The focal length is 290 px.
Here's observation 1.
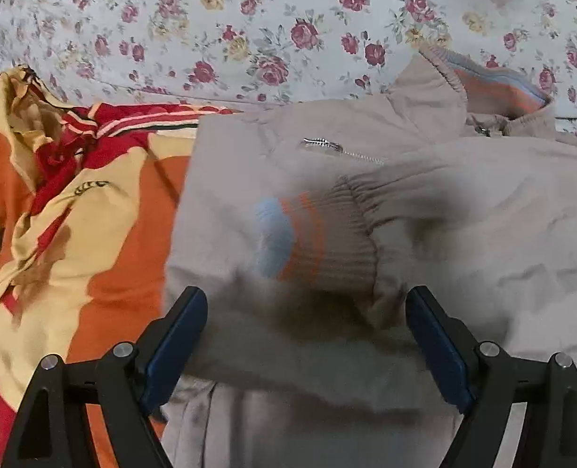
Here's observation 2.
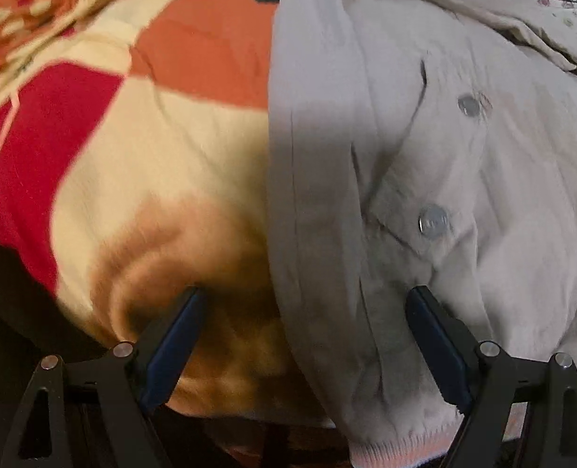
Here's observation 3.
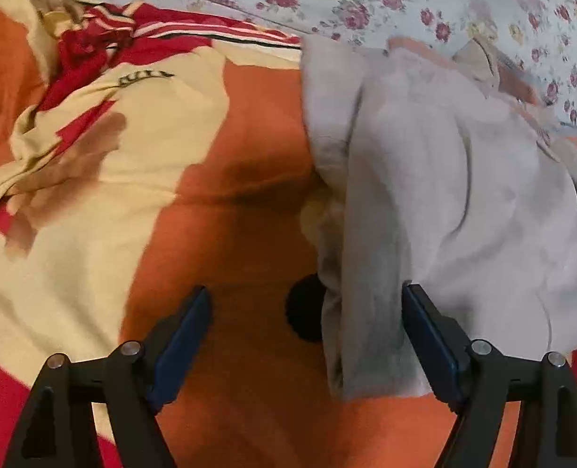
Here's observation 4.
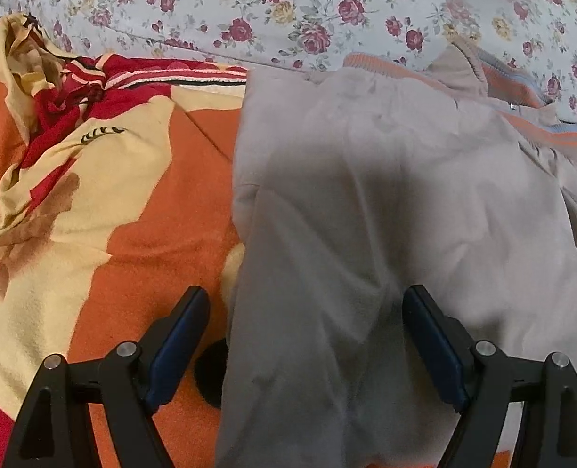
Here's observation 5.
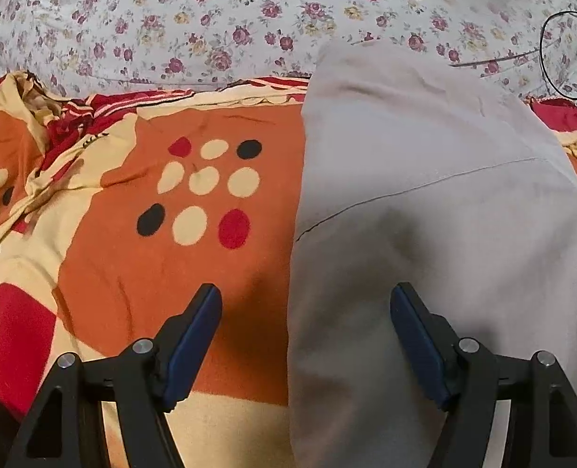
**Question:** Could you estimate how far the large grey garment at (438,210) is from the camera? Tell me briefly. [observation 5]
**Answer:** Maybe 12.7 cm.

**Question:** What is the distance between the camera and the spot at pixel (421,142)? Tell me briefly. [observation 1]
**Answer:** Approximately 20.4 cm.

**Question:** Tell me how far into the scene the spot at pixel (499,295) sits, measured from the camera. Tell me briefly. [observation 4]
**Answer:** About 10.0 cm from the camera.

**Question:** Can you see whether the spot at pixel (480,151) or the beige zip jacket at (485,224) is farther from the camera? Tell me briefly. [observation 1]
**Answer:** That's the spot at pixel (480,151).

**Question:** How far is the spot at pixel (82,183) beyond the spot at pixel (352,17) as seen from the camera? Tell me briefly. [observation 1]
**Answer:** My estimate is 4.3 cm.

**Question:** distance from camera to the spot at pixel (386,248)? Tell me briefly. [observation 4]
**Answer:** Close to 10.7 cm.

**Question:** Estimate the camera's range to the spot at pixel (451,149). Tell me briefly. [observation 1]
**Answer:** 14.7 cm, roughly.

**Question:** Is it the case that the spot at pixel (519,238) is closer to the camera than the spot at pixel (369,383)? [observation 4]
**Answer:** No.

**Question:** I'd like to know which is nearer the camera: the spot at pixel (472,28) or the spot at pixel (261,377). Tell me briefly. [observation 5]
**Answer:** It's the spot at pixel (261,377).

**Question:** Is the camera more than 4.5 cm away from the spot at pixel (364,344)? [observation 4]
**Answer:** Yes.

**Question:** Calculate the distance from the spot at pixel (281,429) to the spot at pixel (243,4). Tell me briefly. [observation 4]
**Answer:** Roughly 31.4 cm.

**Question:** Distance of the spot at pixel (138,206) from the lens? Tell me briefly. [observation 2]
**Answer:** 11.2 cm from the camera.

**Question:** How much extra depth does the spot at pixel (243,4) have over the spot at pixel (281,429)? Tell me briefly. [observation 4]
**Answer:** Roughly 13.8 cm farther from the camera.

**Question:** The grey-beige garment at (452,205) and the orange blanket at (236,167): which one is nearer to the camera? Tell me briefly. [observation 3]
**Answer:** That would be the grey-beige garment.

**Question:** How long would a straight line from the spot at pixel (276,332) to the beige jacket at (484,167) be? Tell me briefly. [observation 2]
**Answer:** Roughly 12.5 cm.

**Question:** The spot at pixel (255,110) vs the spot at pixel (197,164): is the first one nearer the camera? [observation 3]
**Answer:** No.

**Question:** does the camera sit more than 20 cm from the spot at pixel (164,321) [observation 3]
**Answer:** No.

